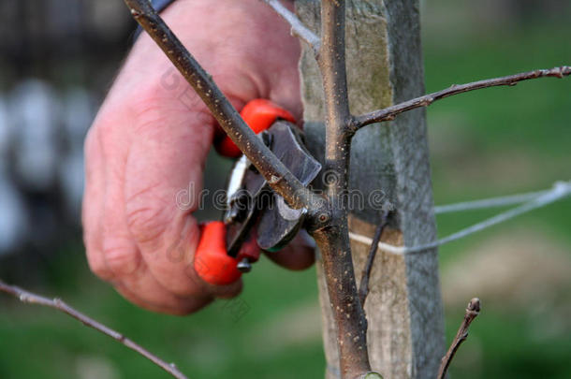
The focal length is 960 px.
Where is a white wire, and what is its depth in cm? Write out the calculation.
Pixel: (489, 202)
Edge pixels: (434, 211), (550, 191)
Apparent size = sqrt((550 - 434)^2 + (211 - 191)^2) = 118 px
Real size ≈ 6.3 cm
Depth = focal length * real size / apparent size = 960 * 6.3 / 118 = 51.3 cm
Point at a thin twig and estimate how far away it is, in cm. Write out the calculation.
Pixel: (372, 259)
Edge pixels: (360, 304), (385, 211)
Apparent size = sqrt((385 - 360)^2 + (304 - 211)^2) = 96 px
Real size ≈ 3.9 cm
Depth = focal length * real size / apparent size = 960 * 3.9 / 96 = 39.0 cm
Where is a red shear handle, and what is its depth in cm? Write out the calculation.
Pixel: (256, 122)
Edge pixels: (218, 152), (276, 105)
Apparent size = sqrt((276 - 218)^2 + (152 - 105)^2) = 75 px
Real size ≈ 3.4 cm
Depth = focal length * real size / apparent size = 960 * 3.4 / 75 = 43.5 cm
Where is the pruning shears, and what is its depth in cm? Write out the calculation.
Pixel: (254, 198)
Edge pixels: (222, 284), (287, 112)
Apparent size = sqrt((287 - 222)^2 + (284 - 112)^2) = 184 px
Real size ≈ 8.2 cm
Depth = focal length * real size / apparent size = 960 * 8.2 / 184 = 42.8 cm
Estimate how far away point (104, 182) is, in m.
0.45
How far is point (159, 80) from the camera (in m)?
0.44
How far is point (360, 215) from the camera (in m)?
0.41
